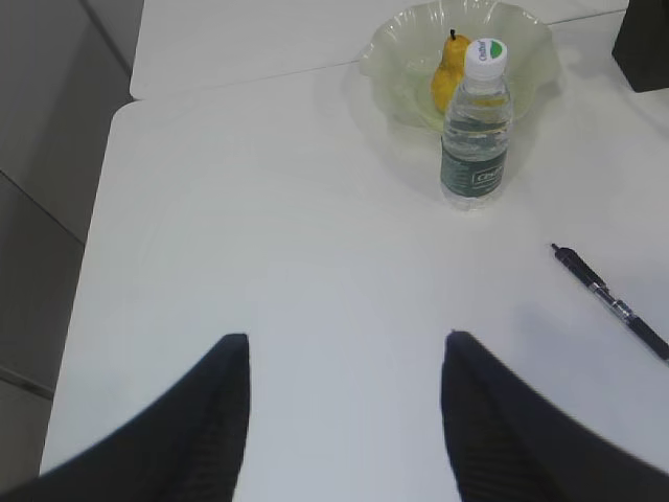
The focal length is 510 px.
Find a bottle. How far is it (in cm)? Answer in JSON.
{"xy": [479, 114], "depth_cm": 42.9}
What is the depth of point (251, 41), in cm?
74.7
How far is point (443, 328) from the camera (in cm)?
46.7
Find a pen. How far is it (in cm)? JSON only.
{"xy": [566, 255], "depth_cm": 47.9}
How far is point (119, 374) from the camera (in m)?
0.493
